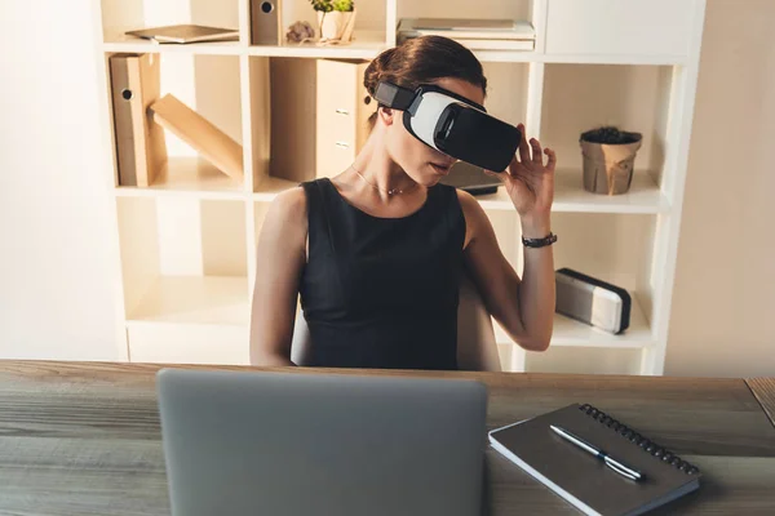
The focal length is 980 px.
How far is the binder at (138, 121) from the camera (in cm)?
246.9
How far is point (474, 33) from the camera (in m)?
2.352
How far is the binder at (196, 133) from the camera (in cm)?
252.5
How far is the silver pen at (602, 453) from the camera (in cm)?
121.3
